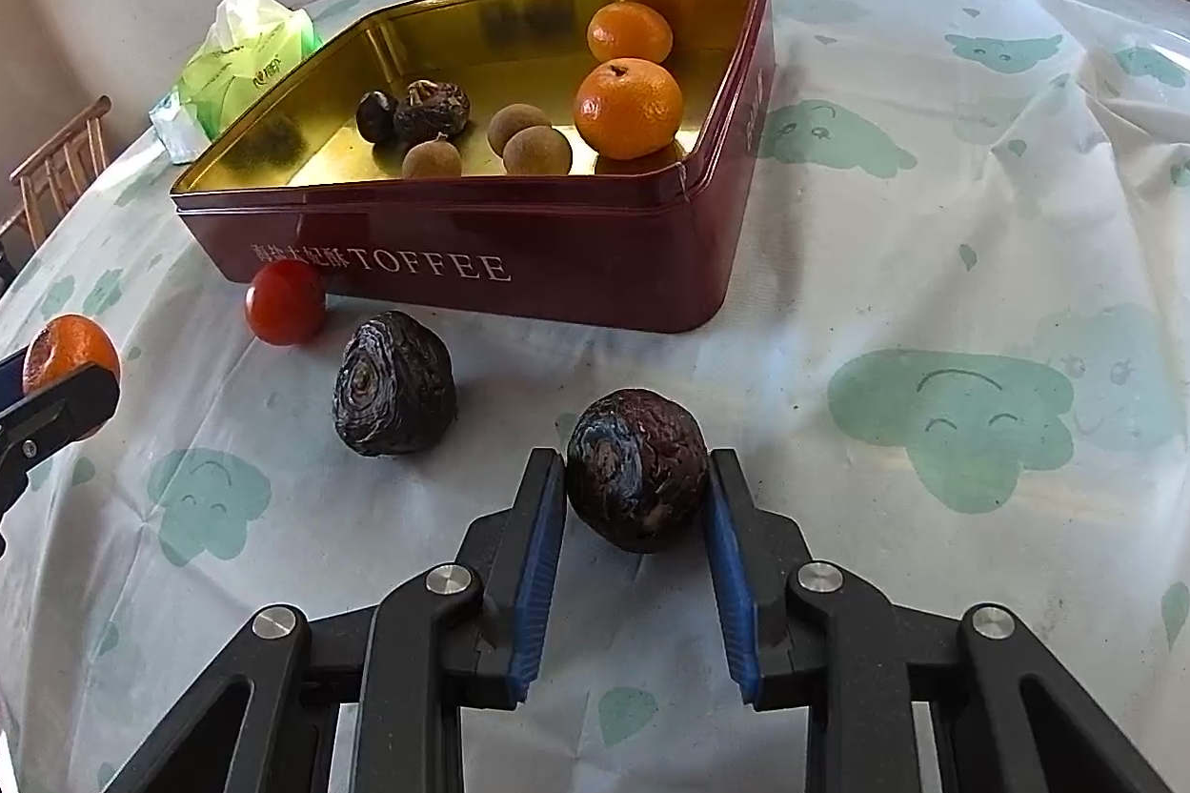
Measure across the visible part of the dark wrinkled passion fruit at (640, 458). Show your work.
Actual size ≈ 3.0 cm
Endpoints: (603, 537), (669, 399)
Size in pixels = √((669 − 603)² + (537 − 399)²) = 153 px
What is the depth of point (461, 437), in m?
0.149
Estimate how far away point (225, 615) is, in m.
0.122
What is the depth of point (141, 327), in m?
0.217
